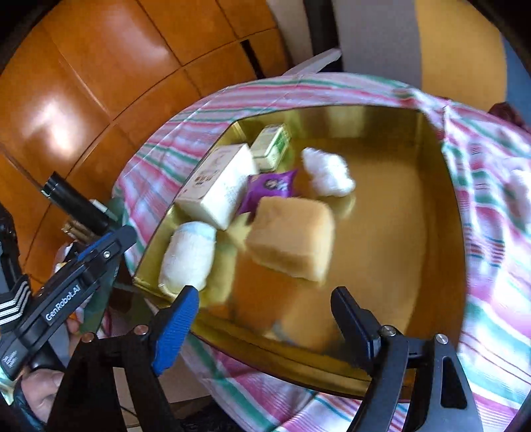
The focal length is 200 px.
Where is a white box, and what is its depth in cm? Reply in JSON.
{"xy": [218, 185], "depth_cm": 20.8}
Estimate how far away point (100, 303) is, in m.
0.29
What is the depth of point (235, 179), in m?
0.23
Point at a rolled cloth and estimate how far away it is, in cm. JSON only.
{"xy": [189, 256], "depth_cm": 17.8}
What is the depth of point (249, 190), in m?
0.22
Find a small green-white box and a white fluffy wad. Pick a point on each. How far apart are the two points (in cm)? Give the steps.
Small green-white box: at (272, 144), depth ≈ 24.7 cm
White fluffy wad: at (328, 173), depth ≈ 18.7 cm
Gap across the image ≈ 7.6 cm
Depth gap = 24.7 - 18.7 = 6.0 cm
Distance = √(gap across the image² + depth gap²) = √(7.6² + 6.0²) = 9.7 cm
